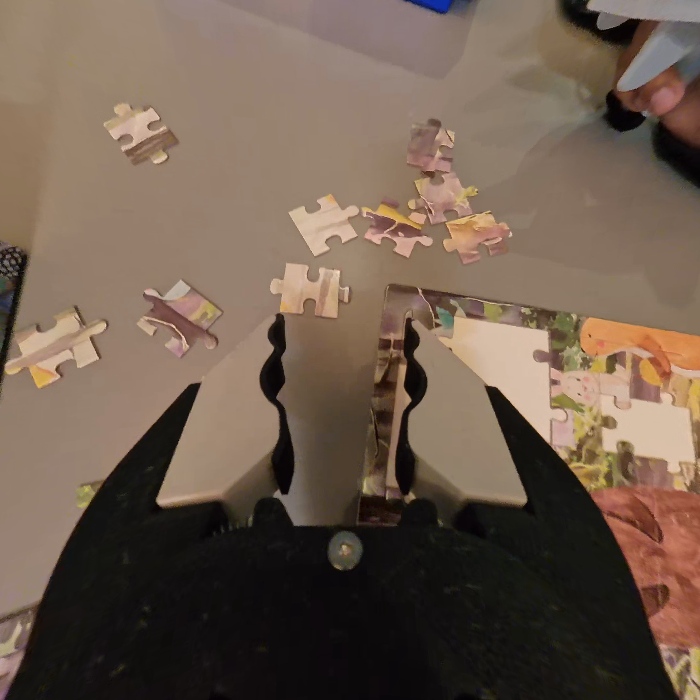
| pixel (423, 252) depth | 19 cm. |
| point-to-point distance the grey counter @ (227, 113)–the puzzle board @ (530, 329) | 24 cm. |
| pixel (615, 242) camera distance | 20 cm. |
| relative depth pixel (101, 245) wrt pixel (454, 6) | -6 cm. |
